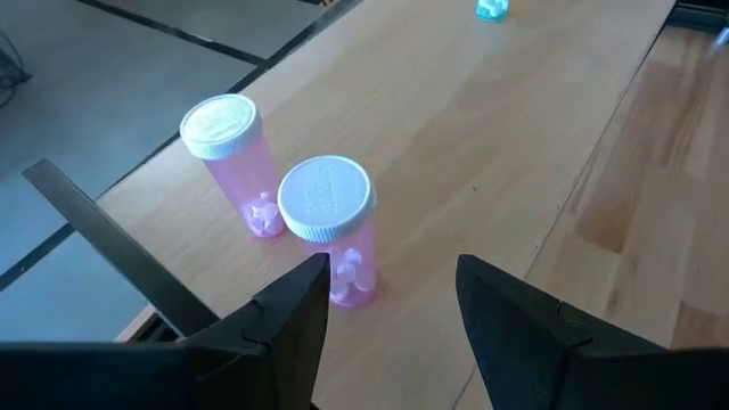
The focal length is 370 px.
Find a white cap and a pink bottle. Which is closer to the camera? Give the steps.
White cap: pixel (327, 197), depth ≈ 10.1 cm
Pink bottle: pixel (221, 126), depth ≈ 12.2 cm
Comparison: 10.1 < 12.2
Answer: white cap
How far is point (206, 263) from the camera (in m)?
0.17
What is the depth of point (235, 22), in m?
2.38
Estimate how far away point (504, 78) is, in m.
0.22
